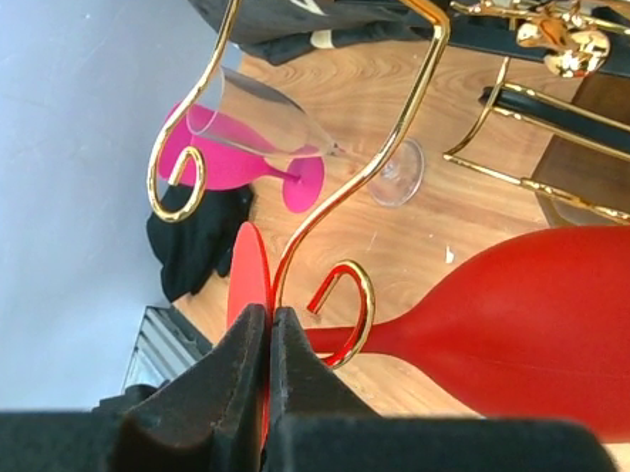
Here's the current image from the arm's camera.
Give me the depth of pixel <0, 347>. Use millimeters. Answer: About 799 mm.
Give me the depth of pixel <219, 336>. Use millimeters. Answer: About 730 mm.
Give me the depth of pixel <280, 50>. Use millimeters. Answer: About 713 mm.
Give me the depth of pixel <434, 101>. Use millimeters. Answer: About 518 mm.
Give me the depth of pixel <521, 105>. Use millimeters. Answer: About 344 mm.
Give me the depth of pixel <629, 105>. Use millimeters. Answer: About 365 mm.
